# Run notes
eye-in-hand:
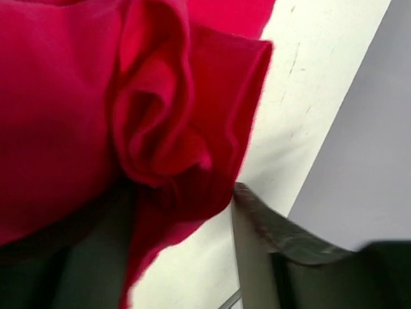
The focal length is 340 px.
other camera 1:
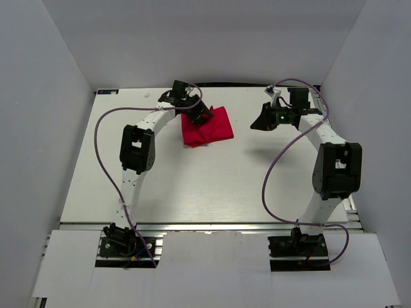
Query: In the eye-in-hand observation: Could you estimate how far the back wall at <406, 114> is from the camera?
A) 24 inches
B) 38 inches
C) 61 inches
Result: A
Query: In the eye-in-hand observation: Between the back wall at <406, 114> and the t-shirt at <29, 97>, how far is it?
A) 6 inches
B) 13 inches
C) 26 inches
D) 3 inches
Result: C
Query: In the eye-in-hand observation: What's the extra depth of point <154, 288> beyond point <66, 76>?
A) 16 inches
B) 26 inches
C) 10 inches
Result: C
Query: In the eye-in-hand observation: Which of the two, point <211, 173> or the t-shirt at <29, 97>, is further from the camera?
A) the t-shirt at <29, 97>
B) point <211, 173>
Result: B
